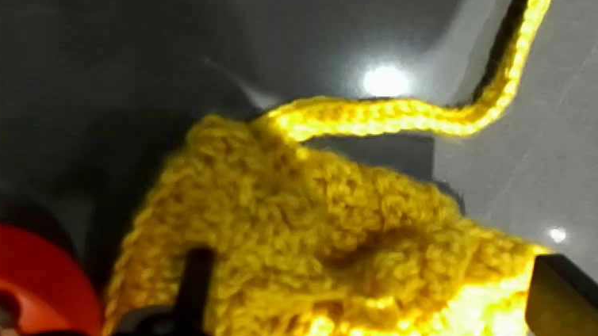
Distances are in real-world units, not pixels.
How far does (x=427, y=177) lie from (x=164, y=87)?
10.8 cm

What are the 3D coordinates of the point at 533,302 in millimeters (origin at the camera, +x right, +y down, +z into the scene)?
(65, 37, 162)

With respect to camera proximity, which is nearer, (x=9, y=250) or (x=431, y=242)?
(x=9, y=250)

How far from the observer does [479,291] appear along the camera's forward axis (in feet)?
0.592

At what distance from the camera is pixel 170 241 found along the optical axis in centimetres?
16.2

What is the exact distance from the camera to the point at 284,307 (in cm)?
16.0

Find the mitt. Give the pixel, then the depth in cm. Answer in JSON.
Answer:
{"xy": [316, 229], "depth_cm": 17.5}

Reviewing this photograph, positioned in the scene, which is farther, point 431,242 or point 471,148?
point 471,148

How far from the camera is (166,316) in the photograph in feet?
0.377

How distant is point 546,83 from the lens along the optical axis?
0.248m

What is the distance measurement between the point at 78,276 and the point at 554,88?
0.201 metres

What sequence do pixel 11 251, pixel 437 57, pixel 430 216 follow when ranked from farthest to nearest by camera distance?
pixel 437 57, pixel 430 216, pixel 11 251

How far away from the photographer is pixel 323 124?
19.9 centimetres

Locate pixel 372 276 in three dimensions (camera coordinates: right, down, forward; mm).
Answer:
(21, 32, 171)

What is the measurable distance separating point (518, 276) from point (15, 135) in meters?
0.157

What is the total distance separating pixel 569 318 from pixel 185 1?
5.42 inches

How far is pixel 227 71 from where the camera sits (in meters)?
0.189

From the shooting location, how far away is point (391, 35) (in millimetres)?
212
